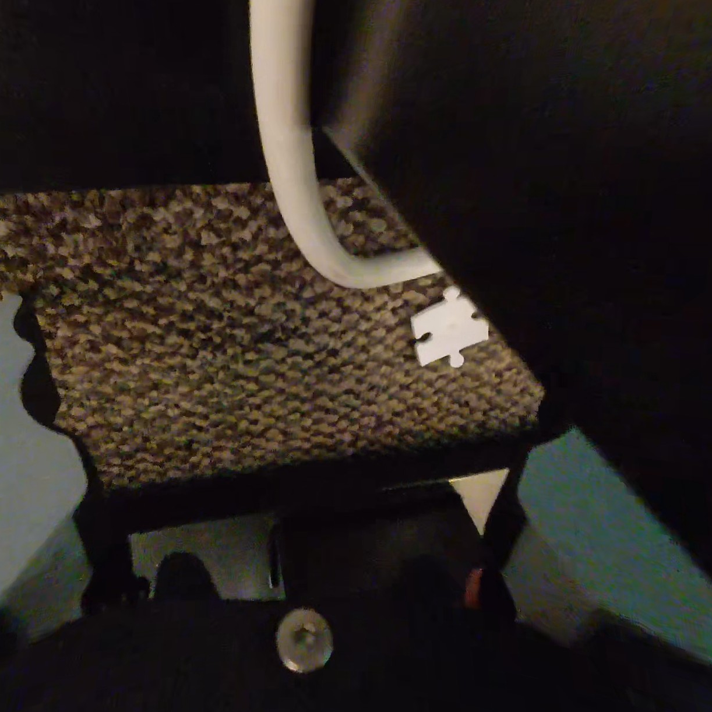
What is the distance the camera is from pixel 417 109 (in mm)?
53

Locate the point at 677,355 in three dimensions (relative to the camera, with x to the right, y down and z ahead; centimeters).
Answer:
(2.2, 0.0, 3.7)

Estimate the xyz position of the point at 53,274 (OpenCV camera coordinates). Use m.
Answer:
(-0.092, -0.025, 0.128)

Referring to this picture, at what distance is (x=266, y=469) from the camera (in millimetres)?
217

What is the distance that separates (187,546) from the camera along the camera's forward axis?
20.0cm

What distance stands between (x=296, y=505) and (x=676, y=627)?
0.16 m

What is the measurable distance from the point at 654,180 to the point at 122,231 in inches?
5.18

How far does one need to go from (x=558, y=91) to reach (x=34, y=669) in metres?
0.07

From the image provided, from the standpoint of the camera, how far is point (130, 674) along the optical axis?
47mm

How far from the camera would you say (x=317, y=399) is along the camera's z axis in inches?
7.79

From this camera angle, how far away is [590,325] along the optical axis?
42 millimetres

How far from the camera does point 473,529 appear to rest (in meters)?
0.21

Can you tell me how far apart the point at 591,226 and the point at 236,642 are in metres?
0.05

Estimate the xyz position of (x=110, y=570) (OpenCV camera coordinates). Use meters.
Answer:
(-0.101, 0.086, 0.187)

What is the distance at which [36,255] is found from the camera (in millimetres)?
123

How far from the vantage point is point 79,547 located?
6.4 cm
